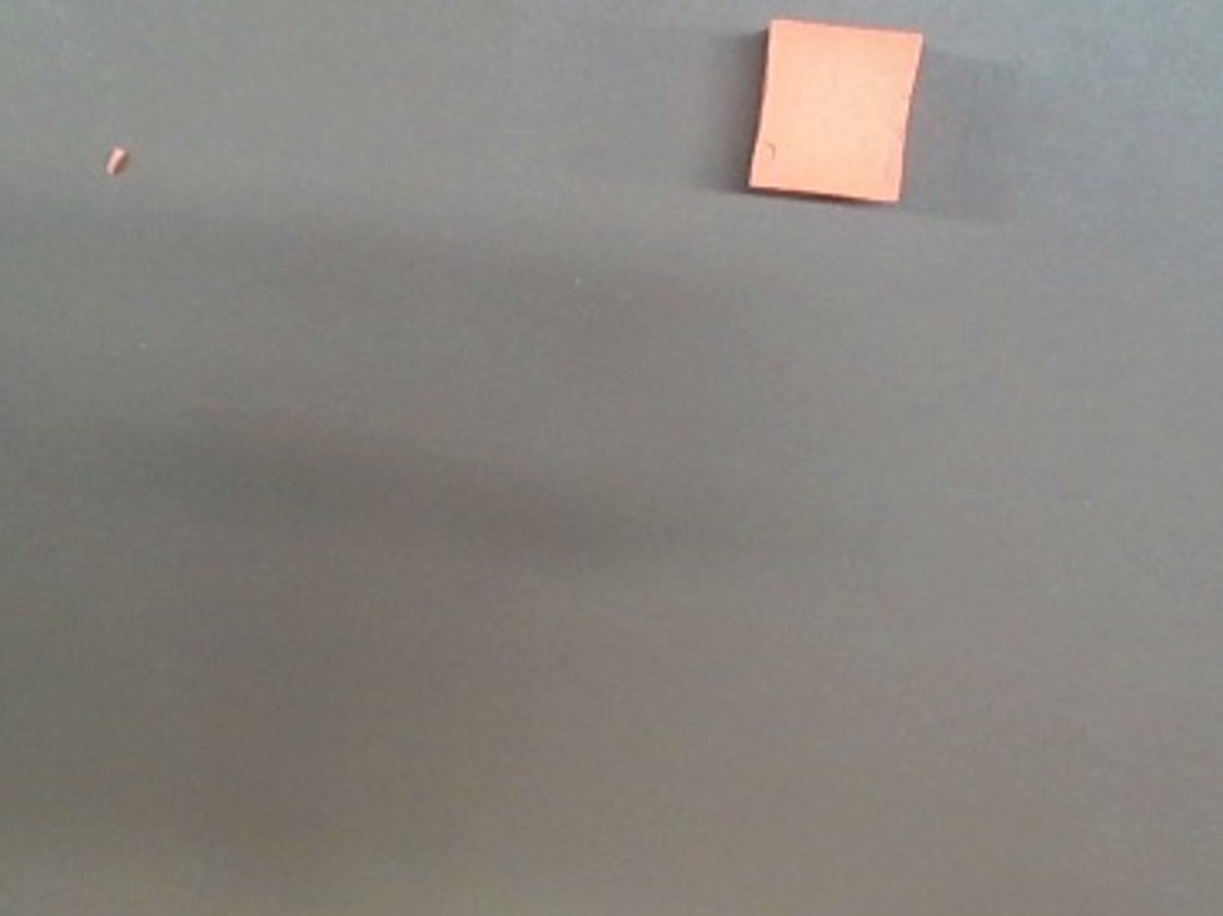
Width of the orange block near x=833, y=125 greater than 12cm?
no
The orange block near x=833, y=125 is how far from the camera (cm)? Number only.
53
